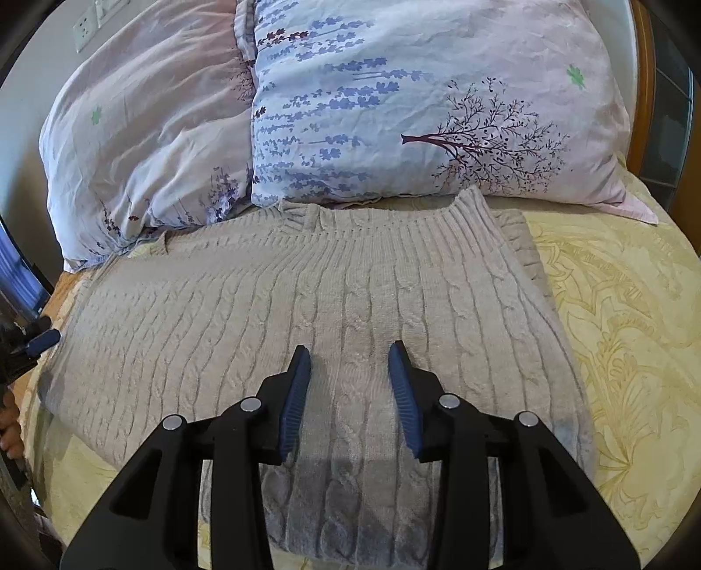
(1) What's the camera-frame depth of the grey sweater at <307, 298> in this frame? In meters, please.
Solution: Roughly 0.156 meters.
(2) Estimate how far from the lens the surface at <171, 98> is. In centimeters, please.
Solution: Roughly 19.4 centimeters.
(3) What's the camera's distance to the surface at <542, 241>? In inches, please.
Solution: Roughly 6.9 inches.
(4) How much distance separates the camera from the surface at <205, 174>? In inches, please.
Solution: Roughly 9.4 inches.
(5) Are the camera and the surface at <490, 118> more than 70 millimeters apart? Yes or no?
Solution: Yes.
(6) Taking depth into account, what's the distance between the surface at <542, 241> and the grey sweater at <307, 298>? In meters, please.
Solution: Roughly 0.184 meters.
